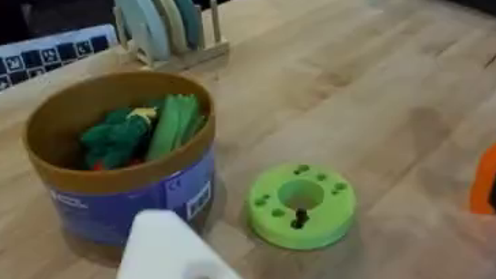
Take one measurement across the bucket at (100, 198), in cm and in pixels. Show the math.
Physical span: about 11.2 cm
Edges: (40, 175), (212, 138)
Span in the image = sqrt((212 - 40)^2 + (175 - 138)^2) = 176 px
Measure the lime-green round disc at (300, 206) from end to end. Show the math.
Physical span: about 8.5 cm
Edges: (247, 206), (354, 206)
Span in the image = 354 - 247 = 107 px
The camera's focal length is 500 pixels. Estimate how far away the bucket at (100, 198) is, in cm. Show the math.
Distance from the camera = focal length * physical span / span in the image = 500 * 11.2 / 176 = 31.8 cm
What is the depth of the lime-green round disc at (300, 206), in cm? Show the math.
Distance from the camera = focal length * physical span / span in the image = 500 * 8.5 / 107 = 39.7 cm
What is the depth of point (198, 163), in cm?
33.9
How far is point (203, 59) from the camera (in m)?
0.646
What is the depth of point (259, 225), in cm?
38.7
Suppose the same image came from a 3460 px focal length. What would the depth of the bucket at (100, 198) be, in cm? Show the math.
Distance from the camera = focal length * physical span / span in the image = 3460 * 11.2 / 176 = 220.2 cm
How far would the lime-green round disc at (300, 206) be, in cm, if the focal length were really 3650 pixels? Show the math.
Distance from the camera = focal length * physical span / span in the image = 3650 * 8.5 / 107 = 290.0 cm
